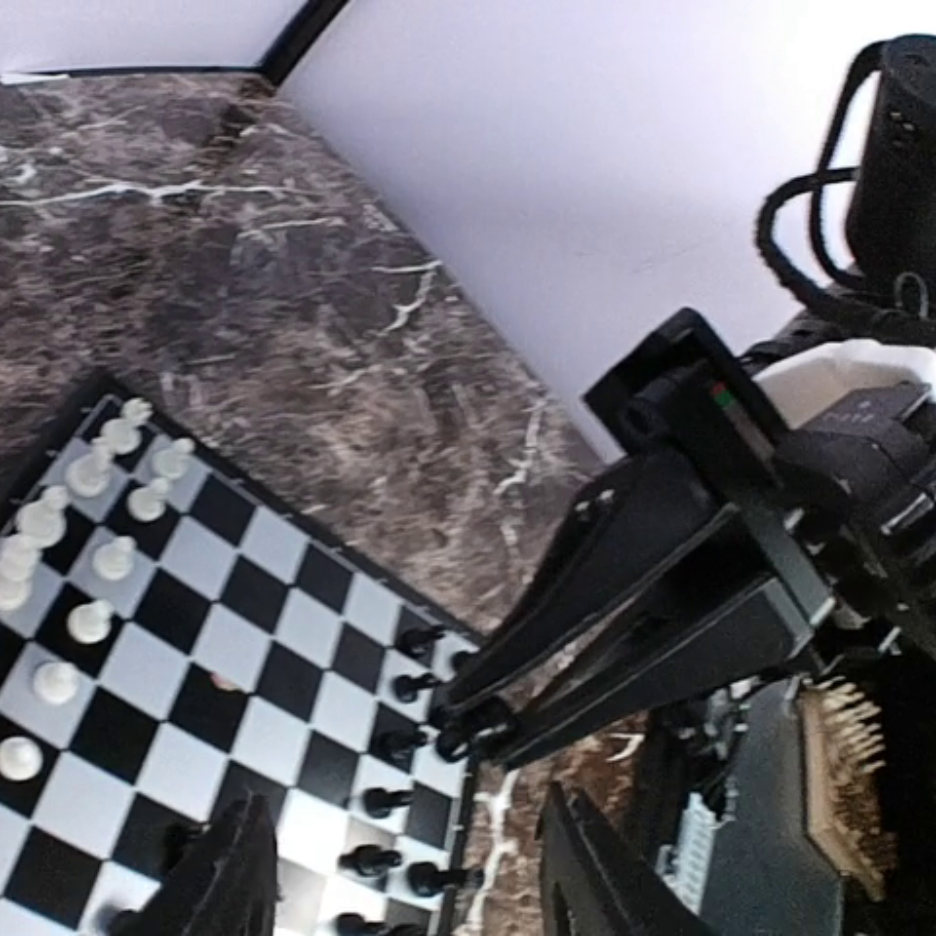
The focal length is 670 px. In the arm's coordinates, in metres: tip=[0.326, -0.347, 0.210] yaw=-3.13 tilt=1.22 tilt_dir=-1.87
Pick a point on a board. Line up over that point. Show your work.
Board: pixel (238, 681)
Going straight down, the gripper lands at: (95, 862)
Offset right in the picture: about 0.050 m
Offset up in the picture: about 0.091 m
Picture right, in the arm's axes = (cos(yaw), sin(yaw)) = (cos(-3.13), sin(-3.13)) = (-1.000, -0.012)
Picture up, in the arm's axes = (-sin(yaw), cos(yaw)) = (0.012, -1.000)
Move = offset right * picture right + offset up * picture up = 0.050 * (-1.000, -0.012) + 0.091 * (0.012, -1.000) = (-0.049, -0.092) m
New position = tip + move = (0.326, -0.347) + (-0.049, -0.092) = (0.277, -0.439) m
Distance to move = sqrt((-0.049)^2 + (-0.092)^2) = 0.104 m
Already lined up (within 0.02 m)? 0.104 >= 0.02, so no
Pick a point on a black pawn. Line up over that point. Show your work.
Black pawn: pixel (381, 800)
Going straight down, the gripper lands at: (95, 862)
Offset right in the picture: about 0.125 m
Offset up in the picture: about 0.048 m
Picture right, in the arm's axes = (cos(yaw), sin(yaw)) = (cos(-3.13), sin(-3.13)) = (-1.000, -0.012)
Picture up, in the arm's axes = (-sin(yaw), cos(yaw)) = (0.012, -1.000)
Move = offset right * picture right + offset up * picture up = 0.125 * (-1.000, -0.012) + 0.048 * (0.012, -1.000) = (-0.124, -0.050) m
New position = tip + move = (0.326, -0.347) + (-0.124, -0.050) = (0.202, -0.397) m
Distance to move = sqrt((-0.124)^2 + (-0.050)^2) = 0.134 m
Already lined up (within 0.02 m)? 0.134 >= 0.02, so no
